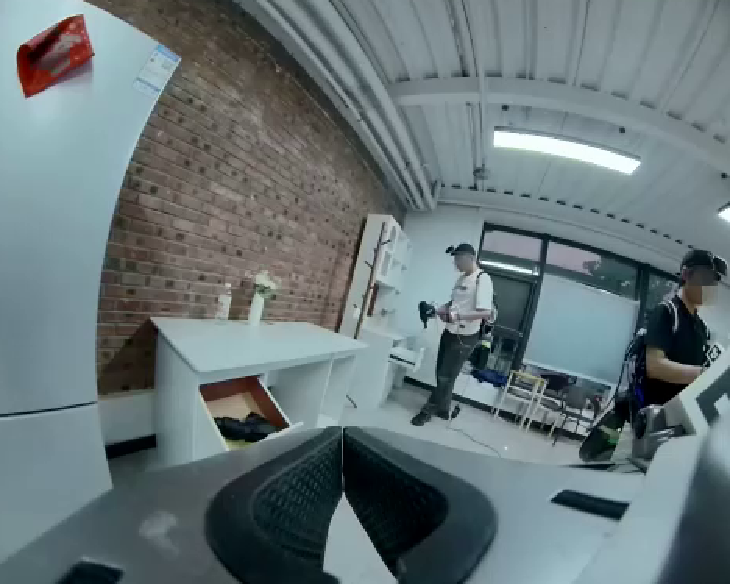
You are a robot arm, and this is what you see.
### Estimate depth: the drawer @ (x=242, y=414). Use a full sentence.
The z-distance from the camera to the drawer @ (x=242, y=414) is 778 millimeters.

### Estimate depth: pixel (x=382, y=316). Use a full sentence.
The z-distance from the camera to pixel (x=382, y=316) is 2881 millimeters.

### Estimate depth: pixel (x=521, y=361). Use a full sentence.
The z-distance from the camera to pixel (x=521, y=361) is 2940 millimeters.

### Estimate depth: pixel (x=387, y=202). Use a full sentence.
The z-distance from the camera to pixel (x=387, y=202) is 2893 millimeters.

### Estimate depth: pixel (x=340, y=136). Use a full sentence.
The z-distance from the camera to pixel (x=340, y=136) is 1807 millimeters.

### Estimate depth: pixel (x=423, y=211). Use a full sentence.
The z-distance from the camera to pixel (x=423, y=211) is 3462 millimeters.

